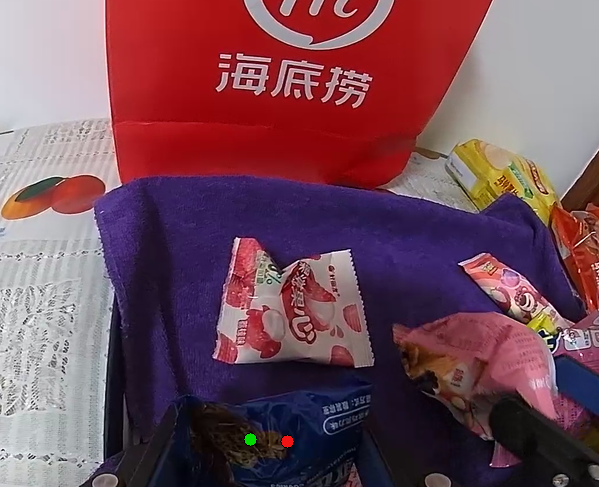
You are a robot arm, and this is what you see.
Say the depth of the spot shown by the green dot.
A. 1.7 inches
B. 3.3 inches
B.
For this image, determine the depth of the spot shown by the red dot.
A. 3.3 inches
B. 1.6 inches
A.
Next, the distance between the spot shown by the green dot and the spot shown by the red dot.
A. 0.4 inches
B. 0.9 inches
A.
